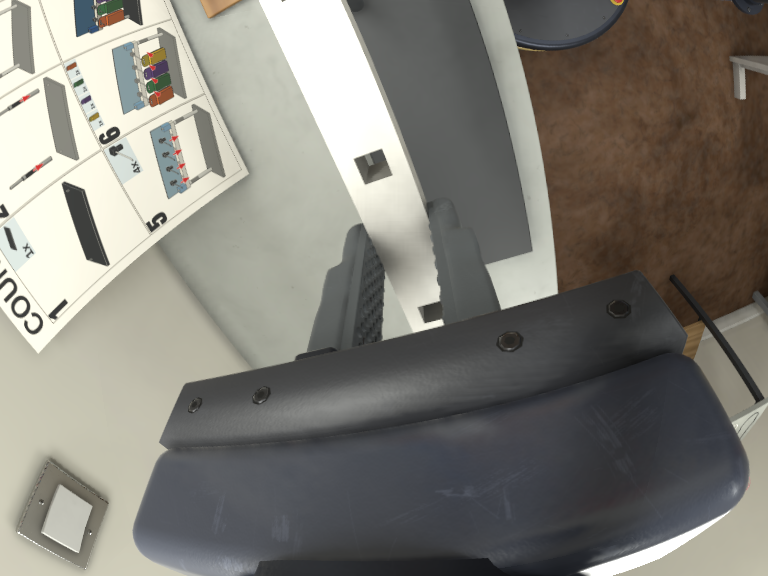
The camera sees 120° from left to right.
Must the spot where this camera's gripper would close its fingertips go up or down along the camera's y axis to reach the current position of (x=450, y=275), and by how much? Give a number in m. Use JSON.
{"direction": "down", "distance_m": 0.021}

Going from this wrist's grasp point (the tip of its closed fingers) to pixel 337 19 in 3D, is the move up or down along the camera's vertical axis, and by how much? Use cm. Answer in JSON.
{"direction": "up", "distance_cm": 6.1}

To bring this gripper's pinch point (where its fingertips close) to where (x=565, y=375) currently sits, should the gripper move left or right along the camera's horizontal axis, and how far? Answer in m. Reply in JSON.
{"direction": "right", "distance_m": 0.019}

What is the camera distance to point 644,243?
1.332 m

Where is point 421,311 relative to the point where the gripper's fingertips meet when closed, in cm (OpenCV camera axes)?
(0.9, 3.5, 1.7)

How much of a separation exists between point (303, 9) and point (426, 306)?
0.139m

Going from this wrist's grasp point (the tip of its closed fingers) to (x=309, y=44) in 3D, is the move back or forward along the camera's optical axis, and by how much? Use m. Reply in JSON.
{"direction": "back", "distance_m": 0.055}

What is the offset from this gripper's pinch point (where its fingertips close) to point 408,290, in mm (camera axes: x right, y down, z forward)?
(2, 25, 4)

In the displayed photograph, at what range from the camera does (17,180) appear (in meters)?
0.191

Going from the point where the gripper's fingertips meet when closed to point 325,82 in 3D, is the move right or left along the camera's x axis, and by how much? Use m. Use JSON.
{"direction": "left", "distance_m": 0.028}

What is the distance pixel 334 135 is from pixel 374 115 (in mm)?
16

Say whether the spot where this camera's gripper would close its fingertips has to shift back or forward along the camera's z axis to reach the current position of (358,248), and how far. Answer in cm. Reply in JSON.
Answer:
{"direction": "back", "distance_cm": 1.9}

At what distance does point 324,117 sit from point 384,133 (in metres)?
0.021

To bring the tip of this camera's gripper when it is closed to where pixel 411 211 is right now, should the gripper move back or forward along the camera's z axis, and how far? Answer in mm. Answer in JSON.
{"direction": "back", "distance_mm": 18}

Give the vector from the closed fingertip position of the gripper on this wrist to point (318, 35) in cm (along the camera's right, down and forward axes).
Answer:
(-3.0, -5.7, -5.7)

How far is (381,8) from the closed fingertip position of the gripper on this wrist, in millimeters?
271

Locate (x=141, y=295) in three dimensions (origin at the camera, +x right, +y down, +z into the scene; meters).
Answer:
(-0.323, 0.010, 0.417)

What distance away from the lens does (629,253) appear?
1.367 metres

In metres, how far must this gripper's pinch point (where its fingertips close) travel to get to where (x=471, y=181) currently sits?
0.264

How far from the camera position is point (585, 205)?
49.34 inches
